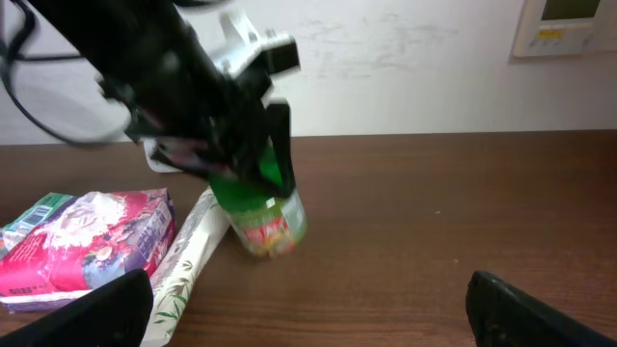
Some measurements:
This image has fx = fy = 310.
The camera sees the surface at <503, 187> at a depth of 44 cm.
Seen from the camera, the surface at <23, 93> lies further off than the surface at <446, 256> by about 28 cm.
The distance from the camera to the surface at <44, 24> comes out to 55 cm.
